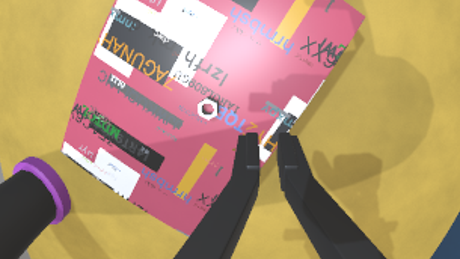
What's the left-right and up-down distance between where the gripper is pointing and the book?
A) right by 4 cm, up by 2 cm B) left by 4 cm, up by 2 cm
B
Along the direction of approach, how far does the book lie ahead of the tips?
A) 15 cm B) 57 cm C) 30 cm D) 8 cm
D
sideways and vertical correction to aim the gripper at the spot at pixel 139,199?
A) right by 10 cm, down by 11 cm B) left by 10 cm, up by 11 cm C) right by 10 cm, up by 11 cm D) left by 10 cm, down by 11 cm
D
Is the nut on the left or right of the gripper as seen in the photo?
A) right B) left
B
